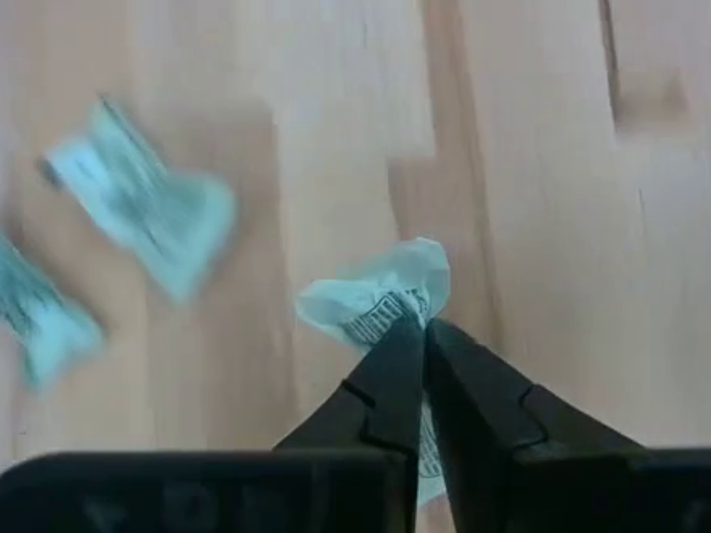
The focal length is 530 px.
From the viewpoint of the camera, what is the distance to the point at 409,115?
13.5 cm

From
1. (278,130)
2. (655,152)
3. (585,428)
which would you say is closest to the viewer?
(585,428)

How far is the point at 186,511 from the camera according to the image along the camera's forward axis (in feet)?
0.114

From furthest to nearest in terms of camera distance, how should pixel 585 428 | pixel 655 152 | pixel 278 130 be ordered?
pixel 278 130 → pixel 655 152 → pixel 585 428

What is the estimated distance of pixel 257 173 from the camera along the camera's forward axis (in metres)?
0.146

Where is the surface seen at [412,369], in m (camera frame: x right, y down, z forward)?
(0.009, 0.016, 0.081)

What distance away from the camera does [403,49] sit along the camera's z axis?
0.448 ft

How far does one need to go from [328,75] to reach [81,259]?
3.56 inches

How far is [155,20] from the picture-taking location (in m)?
0.156

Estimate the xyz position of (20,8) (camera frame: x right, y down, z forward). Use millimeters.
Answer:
(-105, -81, 168)

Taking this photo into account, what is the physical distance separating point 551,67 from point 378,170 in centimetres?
5.0

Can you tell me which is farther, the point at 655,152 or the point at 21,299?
the point at 21,299

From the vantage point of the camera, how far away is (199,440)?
0.147 meters

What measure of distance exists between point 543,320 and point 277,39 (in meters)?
0.104

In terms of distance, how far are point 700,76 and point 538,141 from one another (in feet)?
0.130

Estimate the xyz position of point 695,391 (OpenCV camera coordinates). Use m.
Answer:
(0.078, 0.029, 0.116)

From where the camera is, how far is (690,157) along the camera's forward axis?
11.8 centimetres

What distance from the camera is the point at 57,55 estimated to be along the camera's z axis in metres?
0.164

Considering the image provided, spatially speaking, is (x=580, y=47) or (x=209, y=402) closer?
(x=580, y=47)

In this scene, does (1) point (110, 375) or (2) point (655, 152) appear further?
(1) point (110, 375)

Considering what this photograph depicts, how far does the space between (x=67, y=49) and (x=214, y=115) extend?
0.182 ft

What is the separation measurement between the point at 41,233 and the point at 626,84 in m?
0.169

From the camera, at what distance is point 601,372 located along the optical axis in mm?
121
